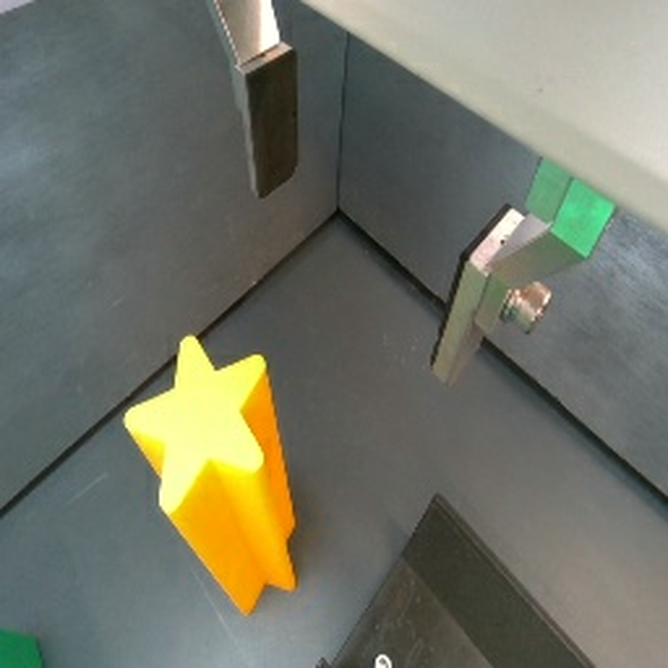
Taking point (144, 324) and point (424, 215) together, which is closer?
point (144, 324)

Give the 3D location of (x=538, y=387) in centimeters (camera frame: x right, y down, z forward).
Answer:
(16.8, 3.0, 32.1)

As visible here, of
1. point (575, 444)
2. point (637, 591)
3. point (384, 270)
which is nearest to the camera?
point (637, 591)

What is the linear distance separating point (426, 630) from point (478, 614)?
0.03 metres

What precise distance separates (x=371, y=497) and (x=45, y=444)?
0.23 meters

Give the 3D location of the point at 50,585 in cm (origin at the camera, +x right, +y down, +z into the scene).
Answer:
(-17.8, 12.1, 26.1)

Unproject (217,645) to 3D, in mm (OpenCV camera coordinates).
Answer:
(-66, 140, 245)

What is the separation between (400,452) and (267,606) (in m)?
0.12

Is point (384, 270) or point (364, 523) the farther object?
point (384, 270)

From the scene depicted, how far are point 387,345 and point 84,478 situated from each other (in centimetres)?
24.2

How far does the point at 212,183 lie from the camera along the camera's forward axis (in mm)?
338

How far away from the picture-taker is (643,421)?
0.900 ft

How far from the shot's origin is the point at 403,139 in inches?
14.25

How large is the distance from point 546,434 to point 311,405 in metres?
0.18

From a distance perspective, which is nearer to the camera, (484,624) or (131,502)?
(484,624)

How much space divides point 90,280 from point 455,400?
0.28 meters

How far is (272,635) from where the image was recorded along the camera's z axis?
0.25 m

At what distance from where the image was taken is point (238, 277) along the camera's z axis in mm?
360

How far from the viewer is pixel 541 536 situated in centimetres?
27.1

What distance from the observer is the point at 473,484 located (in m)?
0.29

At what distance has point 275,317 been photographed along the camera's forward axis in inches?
14.07

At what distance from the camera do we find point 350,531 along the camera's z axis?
10.82 inches

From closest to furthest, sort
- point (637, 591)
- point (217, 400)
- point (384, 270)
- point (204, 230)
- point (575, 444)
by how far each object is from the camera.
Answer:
point (217, 400), point (637, 591), point (575, 444), point (204, 230), point (384, 270)
